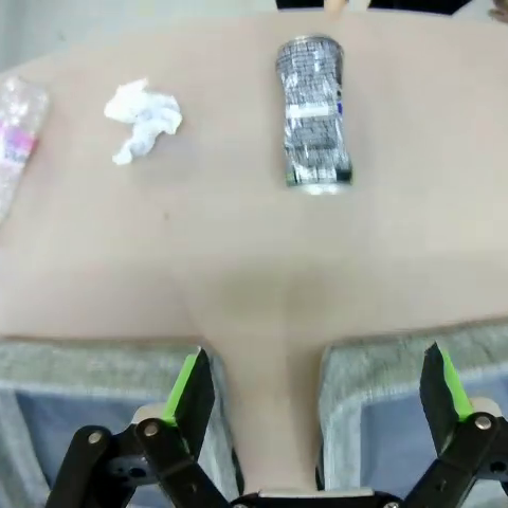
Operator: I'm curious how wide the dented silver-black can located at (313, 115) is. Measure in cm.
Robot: 4.0 cm.
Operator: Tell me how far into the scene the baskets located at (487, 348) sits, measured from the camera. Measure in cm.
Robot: 27.3 cm.
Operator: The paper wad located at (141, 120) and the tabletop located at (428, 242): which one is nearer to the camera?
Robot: The paper wad.
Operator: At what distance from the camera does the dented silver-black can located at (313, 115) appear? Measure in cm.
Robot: 25.5 cm.
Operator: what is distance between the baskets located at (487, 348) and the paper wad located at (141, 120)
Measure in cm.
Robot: 32.1 cm.
